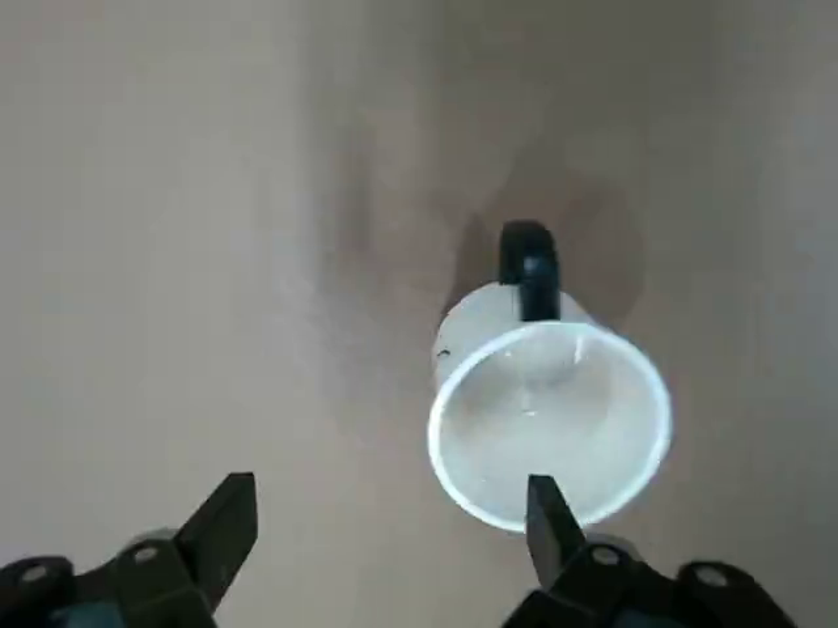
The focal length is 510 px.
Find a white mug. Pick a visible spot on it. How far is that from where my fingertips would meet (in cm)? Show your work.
Where the fingertips would meet: pixel (394, 486), depth: about 15.6 cm
White mug: pixel (545, 393), depth: about 28.5 cm
Forward = object depth - fingertip depth = 28.5 - 15.6 = 12.9 cm
Right of the fingertips: about 7.8 cm
Down from the fingertips: about -1.0 cm
Straight-line distance = sqrt(forward^2 + right^2 + down^2) = sqrt(12.9^2 + 7.8^2 + (-1.0)^2) = 15.1 cm
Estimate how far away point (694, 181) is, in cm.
25.0
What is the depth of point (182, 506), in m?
0.311
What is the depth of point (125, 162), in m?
0.245
